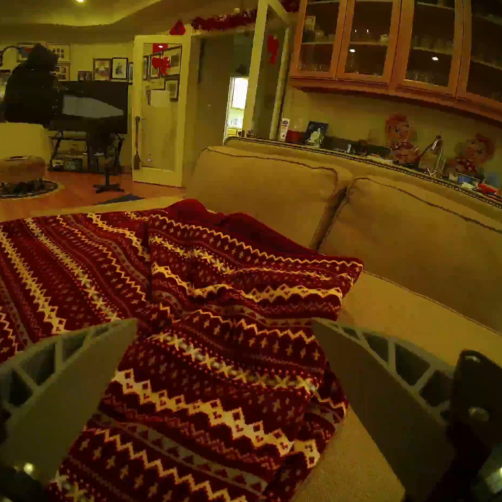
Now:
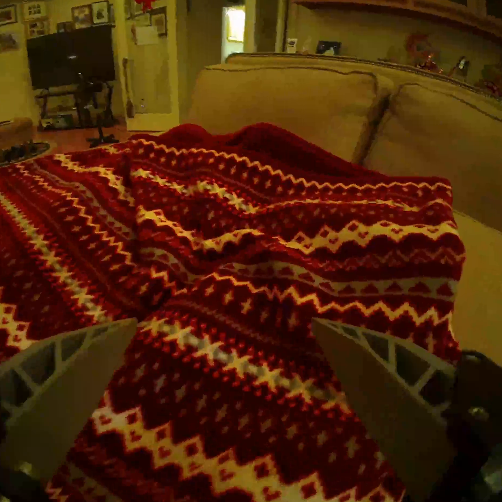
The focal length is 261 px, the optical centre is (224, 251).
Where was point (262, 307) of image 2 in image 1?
[226, 331]
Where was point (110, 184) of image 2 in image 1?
[133, 244]
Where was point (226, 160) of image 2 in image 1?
[214, 236]
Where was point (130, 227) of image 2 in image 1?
[145, 275]
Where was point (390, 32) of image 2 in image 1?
[372, 114]
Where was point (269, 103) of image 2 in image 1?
[254, 186]
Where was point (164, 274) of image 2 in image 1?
[167, 308]
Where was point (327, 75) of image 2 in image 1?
[300, 169]
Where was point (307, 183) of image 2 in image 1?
[267, 256]
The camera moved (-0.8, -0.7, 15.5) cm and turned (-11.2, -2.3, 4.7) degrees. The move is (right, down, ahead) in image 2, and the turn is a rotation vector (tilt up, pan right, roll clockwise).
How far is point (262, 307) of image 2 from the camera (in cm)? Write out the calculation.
Match in image 1: (226, 331)
Lens distortion: small
Without the rotation = (226, 331) rotated by (11.2, 2.3, -4.7) degrees = (240, 277)
Parallax in y = 277 - 307 = -30 px
Pixels from centre = 277 - 251 = 26 px
Depth = (focal length * move down - pixels from centre * move ahead) / parallax = (261 * (-0.7) - 26 * 15.5) / (-30) = (-182.7 - 403) / (-30) = -585.7 / (-30) = 19.5 cm
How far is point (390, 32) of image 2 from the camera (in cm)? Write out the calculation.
Match in image 1: (372, 114)
Lens distortion: too large to triangulate
Depth: about 146.5 cm
